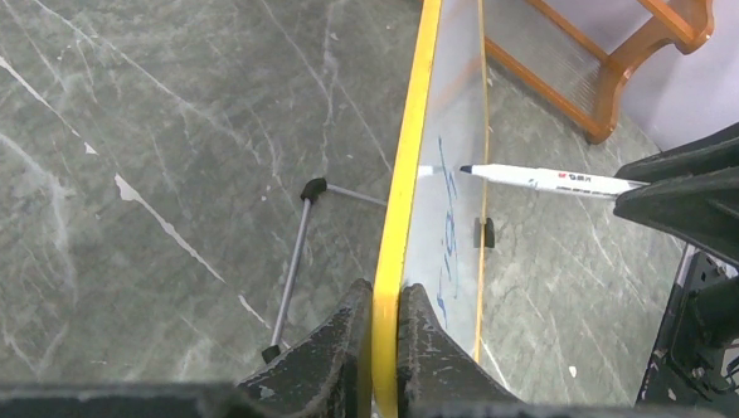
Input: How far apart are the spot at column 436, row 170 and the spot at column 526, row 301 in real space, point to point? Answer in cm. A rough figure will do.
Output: 33
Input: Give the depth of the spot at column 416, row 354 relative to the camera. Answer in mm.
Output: 90
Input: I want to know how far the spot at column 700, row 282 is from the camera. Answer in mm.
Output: 608
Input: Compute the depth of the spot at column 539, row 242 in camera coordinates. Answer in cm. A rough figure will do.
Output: 53
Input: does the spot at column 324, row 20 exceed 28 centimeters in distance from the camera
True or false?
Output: True
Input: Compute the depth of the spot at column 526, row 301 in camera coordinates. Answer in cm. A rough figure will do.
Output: 49
